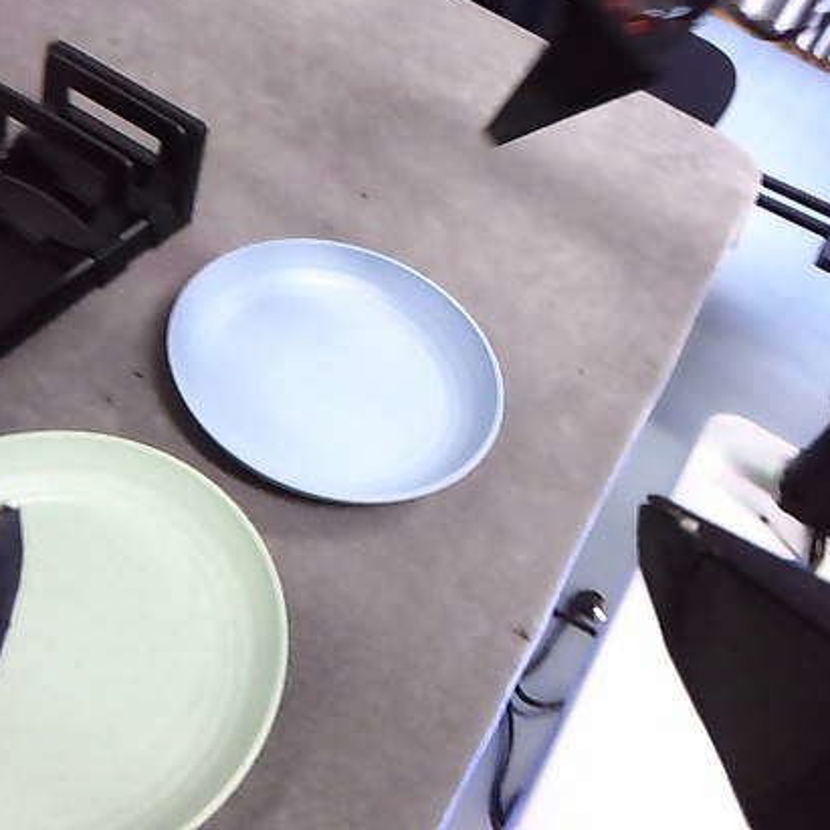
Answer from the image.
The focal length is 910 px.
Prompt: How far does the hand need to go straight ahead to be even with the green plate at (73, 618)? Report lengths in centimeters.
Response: 22.8

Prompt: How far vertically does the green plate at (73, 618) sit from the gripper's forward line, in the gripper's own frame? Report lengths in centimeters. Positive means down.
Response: 18.6

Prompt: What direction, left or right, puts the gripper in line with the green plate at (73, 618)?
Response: left

